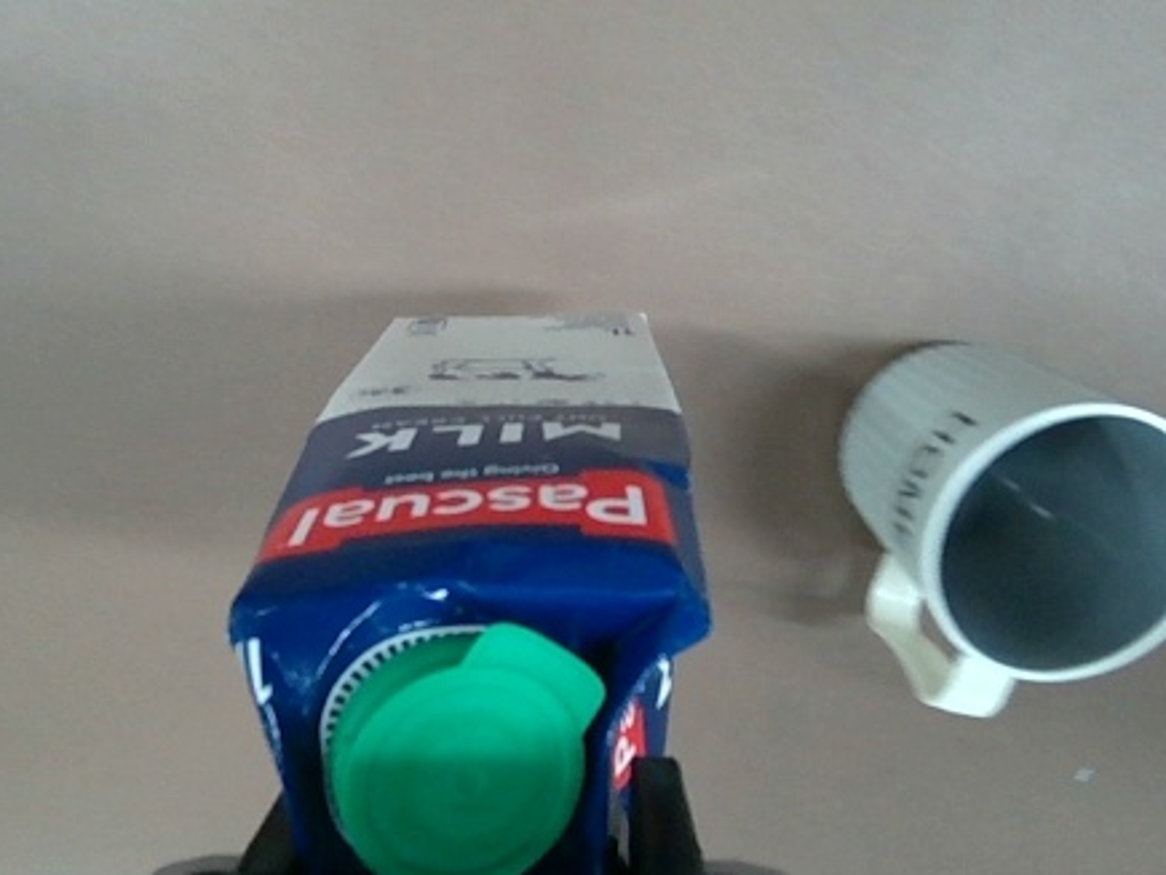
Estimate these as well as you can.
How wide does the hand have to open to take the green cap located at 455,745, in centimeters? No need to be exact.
3 centimeters
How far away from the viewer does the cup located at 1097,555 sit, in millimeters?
316 millimeters
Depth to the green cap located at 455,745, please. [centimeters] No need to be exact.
12 centimeters
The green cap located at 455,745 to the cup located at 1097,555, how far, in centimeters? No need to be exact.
26 centimeters
